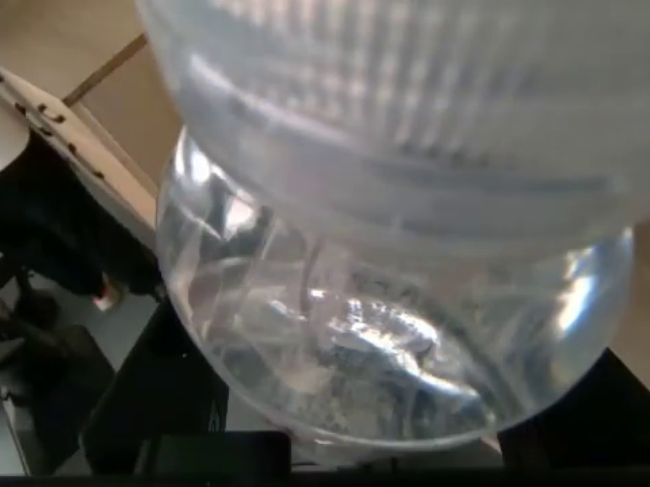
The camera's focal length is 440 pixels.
Question: Depth reading at pixel 69,100? Measure in cm. A rough figure will do. Spell it out.
Answer: seventy centimetres

Question: Taking pixel 638,319 as the reference, how far behind it is pixel 98,107 in depth? Measure in cm. A rough figure will do. Spell it out.
Answer: twenty-three centimetres

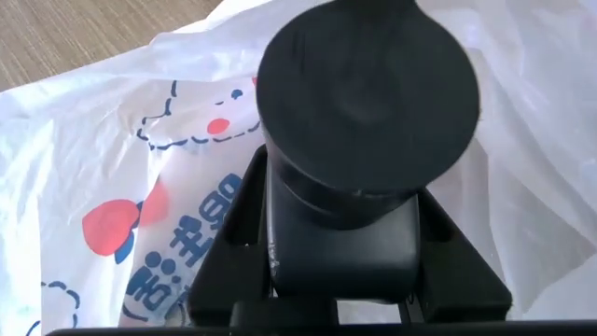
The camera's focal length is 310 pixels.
Question: Depth reading at pixel 409,164? Measure in cm. A rough figure will do. Spell it out.
Answer: five centimetres

Question: Taking pixel 288,95 as the reference, how far behind it is pixel 84,55 in depth? Measure in cm. A rough figure will do. Spell it out.
Answer: fifteen centimetres

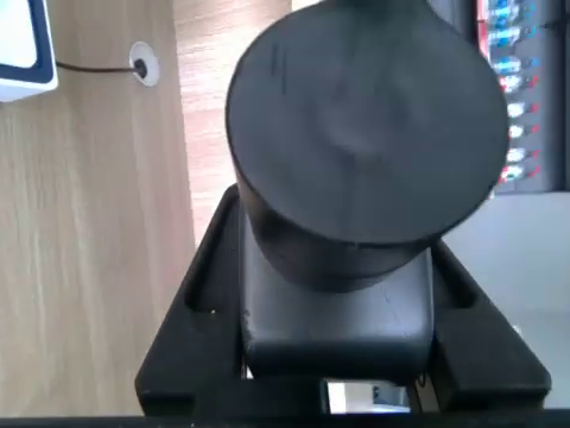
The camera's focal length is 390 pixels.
Question: Depth reading at pixel 77,73? Measure in cm. A rough figure will do. Spell it out.
Answer: forty-one centimetres

Question: Taking pixel 21,386 as the reference, how far behind it is pixel 164,19 in depth? Measure in cm. A rough figure will do. Spell it out.
Answer: twenty-one centimetres

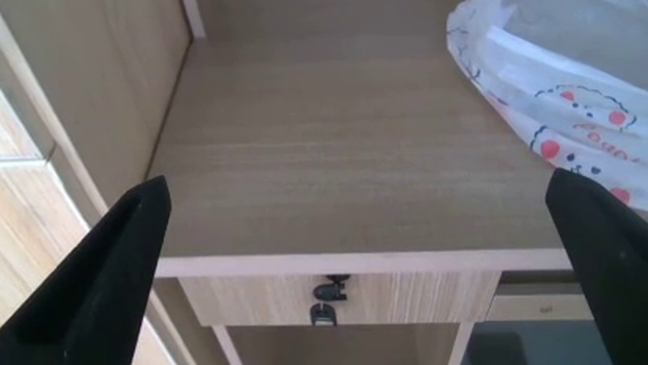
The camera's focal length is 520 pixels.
Question: Depth reading at pixel 41,356? Measure in cm. A rough figure will do. Spell it out.
Answer: eight centimetres

Question: Taking pixel 430,241 as the reference, how far behind it is pixel 364,158 in depth? Measure in cm. A rough figure will do. Spell it out.
Answer: six centimetres

